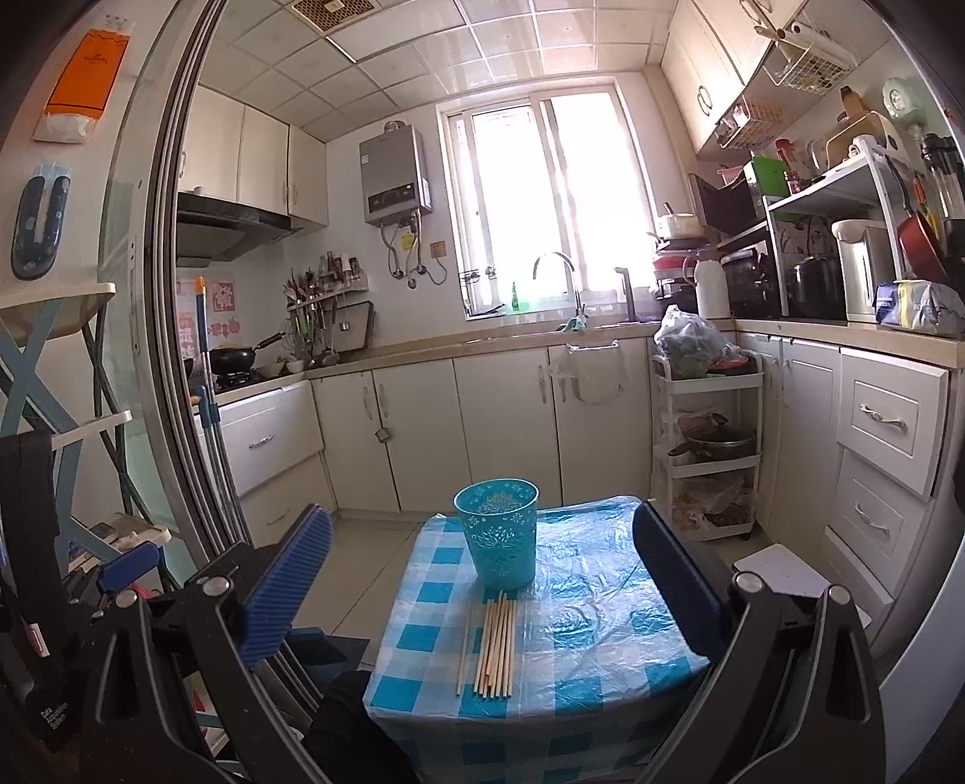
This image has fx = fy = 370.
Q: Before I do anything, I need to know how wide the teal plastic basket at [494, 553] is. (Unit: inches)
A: 4.3 in
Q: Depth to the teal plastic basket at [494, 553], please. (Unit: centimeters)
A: 54.1 cm
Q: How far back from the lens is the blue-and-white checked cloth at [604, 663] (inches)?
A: 14.4 in
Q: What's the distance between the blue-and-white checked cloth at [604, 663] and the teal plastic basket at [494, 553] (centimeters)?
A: 24.2 cm
